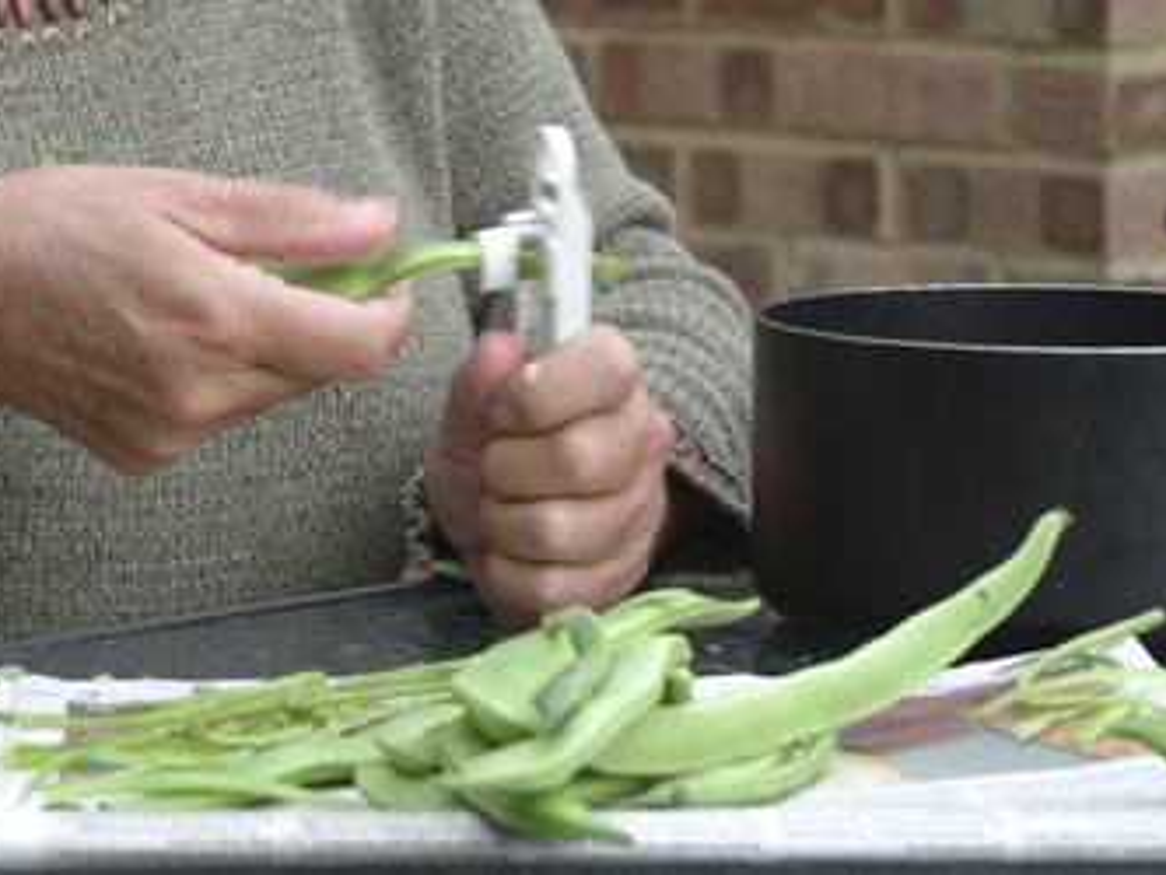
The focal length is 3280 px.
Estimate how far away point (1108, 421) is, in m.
1.232
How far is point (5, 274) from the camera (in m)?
1.387
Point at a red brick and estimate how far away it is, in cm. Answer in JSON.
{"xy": [894, 96], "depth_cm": 279.4}
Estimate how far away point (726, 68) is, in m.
2.931
